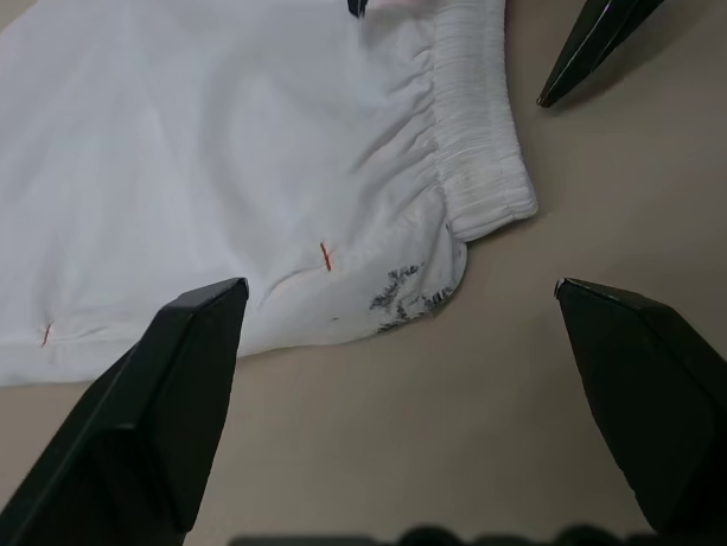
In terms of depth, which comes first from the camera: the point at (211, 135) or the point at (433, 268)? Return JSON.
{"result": "point at (433, 268)"}
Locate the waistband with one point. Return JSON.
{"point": [482, 186]}
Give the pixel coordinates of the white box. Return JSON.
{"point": null}
